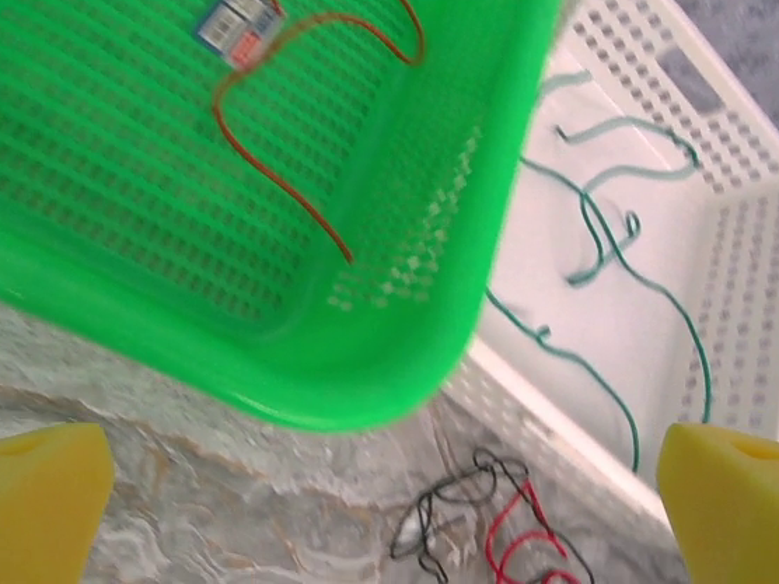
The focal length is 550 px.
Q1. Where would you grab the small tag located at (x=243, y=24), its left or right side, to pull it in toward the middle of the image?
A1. Right

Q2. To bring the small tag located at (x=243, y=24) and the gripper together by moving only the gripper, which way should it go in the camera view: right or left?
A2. Left

